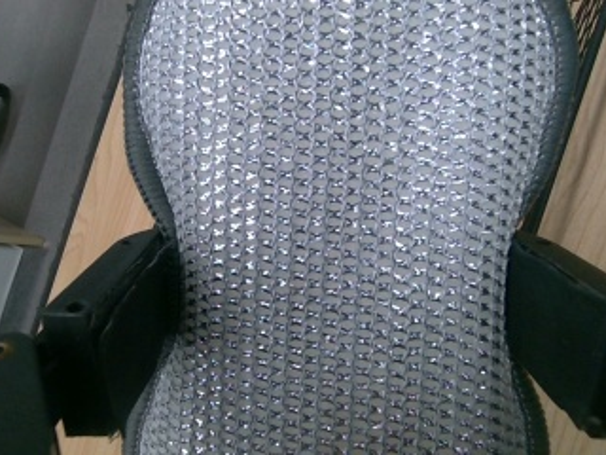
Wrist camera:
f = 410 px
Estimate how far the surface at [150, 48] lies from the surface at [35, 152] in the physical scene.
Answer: About 1516 mm.
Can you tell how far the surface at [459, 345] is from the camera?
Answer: About 84 mm.
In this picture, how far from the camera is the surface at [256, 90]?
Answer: About 80 mm.
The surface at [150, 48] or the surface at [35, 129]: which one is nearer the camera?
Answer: The surface at [150, 48].
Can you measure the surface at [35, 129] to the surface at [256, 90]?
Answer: About 1562 mm.
